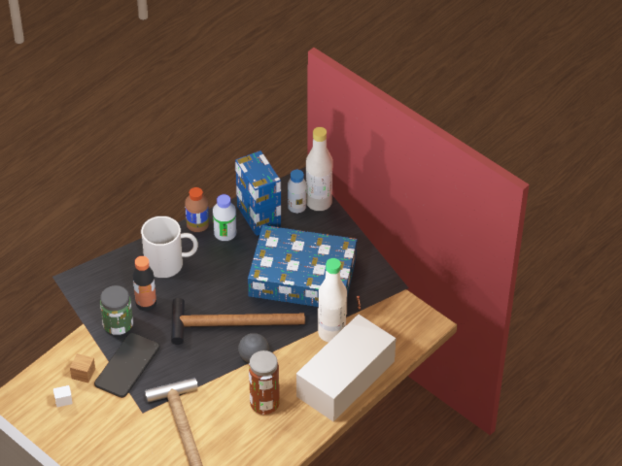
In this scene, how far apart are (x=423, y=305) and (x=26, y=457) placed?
1.050 metres

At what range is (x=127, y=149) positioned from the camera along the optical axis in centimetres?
520.9

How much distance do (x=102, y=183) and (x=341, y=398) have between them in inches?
59.91

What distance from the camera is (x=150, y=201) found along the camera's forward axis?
507.8cm

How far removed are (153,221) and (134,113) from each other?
4.152 ft

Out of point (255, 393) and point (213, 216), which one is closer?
point (255, 393)

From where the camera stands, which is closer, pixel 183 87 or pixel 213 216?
pixel 213 216

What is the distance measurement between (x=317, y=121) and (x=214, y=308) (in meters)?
0.541

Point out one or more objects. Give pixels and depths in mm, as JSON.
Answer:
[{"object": "block", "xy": [83, 368], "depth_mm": 3900}, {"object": "hammer", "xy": [179, 414], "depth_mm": 3840}]

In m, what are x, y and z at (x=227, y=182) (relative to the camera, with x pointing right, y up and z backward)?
(-0.232, 0.142, -5.127)

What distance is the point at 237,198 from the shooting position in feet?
13.885

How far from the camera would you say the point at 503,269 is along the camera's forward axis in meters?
4.106

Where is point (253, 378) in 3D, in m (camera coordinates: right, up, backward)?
(-0.119, -0.299, -3.783)

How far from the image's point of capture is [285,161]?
518.0 centimetres

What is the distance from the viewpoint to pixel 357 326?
3.921 meters

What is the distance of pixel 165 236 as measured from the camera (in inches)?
162.79

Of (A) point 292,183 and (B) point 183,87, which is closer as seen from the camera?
(A) point 292,183

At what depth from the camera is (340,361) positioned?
3860mm
